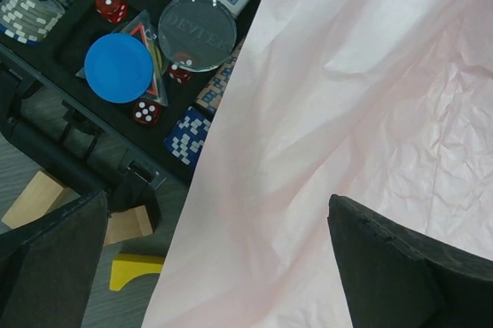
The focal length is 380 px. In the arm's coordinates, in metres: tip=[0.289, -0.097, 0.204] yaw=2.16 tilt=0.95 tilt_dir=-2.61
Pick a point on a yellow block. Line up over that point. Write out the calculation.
Yellow block: pixel (130, 266)
Spot straight below the gripper: (208, 194)
Gap right in the picture ~ -0.058 m
Gap up in the picture ~ -0.061 m
Picture right, in the arm's axes = (cos(yaw), sin(yaw)) = (cos(2.16), sin(2.16)) = (-0.556, 0.831)
Picture up, in the arm's axes = (-sin(yaw), cos(yaw)) = (-0.831, -0.556)
Move = gap right * picture right + gap up * picture up = -0.058 * (-0.556, 0.831) + (-0.061) * (-0.831, -0.556) = (0.083, -0.014) m
New position = tip + move = (0.289, -0.097) + (0.083, -0.014) = (0.372, -0.111) m
Length of the move = sqrt(0.083**2 + (-0.014)**2) = 0.084 m
Lined up before the move (within 0.02 m)? 0.084 >= 0.02, so no
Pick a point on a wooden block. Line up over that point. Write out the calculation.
Wooden block: pixel (42, 196)
Spot straight below the gripper: (208, 194)
Gap right in the picture ~ -0.128 m
Gap up in the picture ~ -0.005 m
Picture right, in the arm's axes = (cos(yaw), sin(yaw)) = (cos(2.16), sin(2.16)) = (-0.556, 0.831)
Picture up, in the arm's axes = (-sin(yaw), cos(yaw)) = (-0.831, -0.556)
Move = gap right * picture right + gap up * picture up = -0.128 * (-0.556, 0.831) + (-0.005) * (-0.831, -0.556) = (0.075, -0.104) m
New position = tip + move = (0.289, -0.097) + (0.075, -0.104) = (0.364, -0.201) m
Length of the move = sqrt(0.075**2 + (-0.104)**2) = 0.128 m
Lined up before the move (within 0.02 m)? 0.128 >= 0.02, so no
